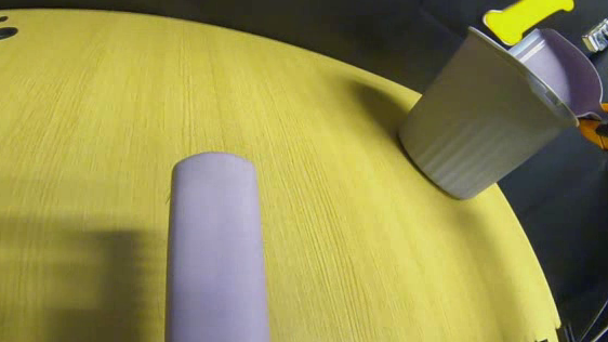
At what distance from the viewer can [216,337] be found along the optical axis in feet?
0.312

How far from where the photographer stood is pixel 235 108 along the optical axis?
1.416ft

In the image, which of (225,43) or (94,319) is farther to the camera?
(225,43)

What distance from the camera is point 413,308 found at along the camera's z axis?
0.337 metres

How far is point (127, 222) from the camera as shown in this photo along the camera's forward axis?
24.7cm

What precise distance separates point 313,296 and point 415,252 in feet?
0.582

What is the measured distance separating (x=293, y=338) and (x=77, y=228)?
0.200m

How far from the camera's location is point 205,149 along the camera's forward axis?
0.351 metres

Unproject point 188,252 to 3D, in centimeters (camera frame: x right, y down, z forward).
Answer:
(-4.0, 3.2, 11.4)

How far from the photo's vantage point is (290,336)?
24.6 centimetres

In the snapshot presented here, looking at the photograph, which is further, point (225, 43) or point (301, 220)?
point (225, 43)

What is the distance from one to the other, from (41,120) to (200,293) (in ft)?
1.003

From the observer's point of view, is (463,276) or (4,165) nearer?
(4,165)

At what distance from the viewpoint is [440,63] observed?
773 millimetres

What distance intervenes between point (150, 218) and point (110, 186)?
5.0 centimetres

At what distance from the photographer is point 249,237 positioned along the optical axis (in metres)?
0.126

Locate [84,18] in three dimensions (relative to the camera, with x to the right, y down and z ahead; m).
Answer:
(-0.351, -0.334, 0.472)

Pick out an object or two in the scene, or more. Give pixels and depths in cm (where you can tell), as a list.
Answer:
- dustpan [564,70]
- bin [481,130]: 46.7 cm
- small broom [217,298]: 10.5 cm
